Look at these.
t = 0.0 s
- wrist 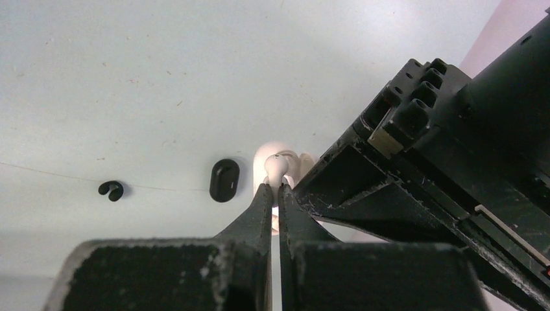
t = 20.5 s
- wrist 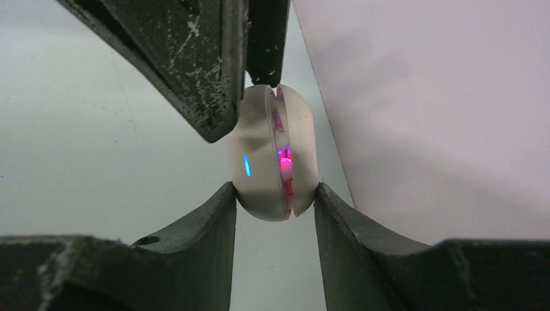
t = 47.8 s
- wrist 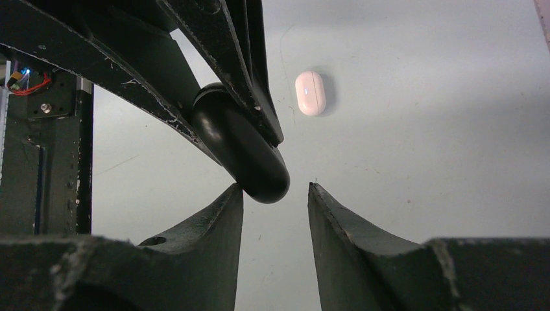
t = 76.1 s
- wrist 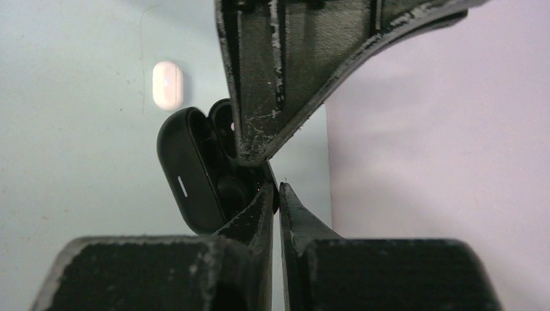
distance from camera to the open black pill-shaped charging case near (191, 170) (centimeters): 12.0
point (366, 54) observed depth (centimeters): 10.9
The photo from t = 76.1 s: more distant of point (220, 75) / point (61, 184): point (220, 75)
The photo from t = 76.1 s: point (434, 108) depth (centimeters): 47.4
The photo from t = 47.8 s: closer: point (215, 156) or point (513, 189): point (215, 156)
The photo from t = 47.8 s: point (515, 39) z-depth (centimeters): 42.4
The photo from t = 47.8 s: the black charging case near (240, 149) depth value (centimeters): 12.5
